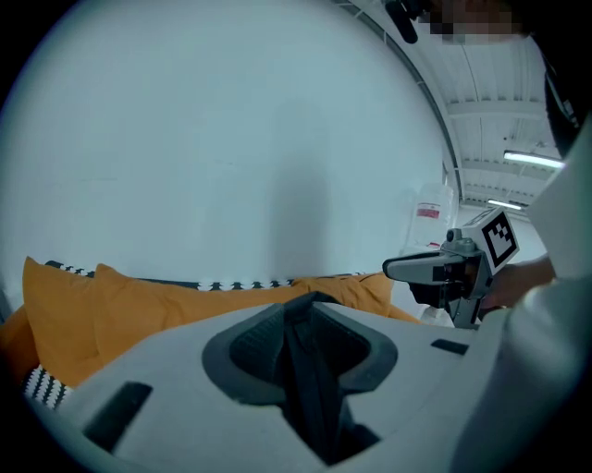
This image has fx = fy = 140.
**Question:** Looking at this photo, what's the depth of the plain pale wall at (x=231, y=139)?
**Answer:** 33.5 cm

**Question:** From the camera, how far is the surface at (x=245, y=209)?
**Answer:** 40.2 cm

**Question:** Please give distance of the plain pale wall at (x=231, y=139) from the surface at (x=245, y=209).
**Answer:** 21.3 cm

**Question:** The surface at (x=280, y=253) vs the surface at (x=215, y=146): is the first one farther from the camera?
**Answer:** yes

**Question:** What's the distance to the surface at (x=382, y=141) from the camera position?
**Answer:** 61.6 cm

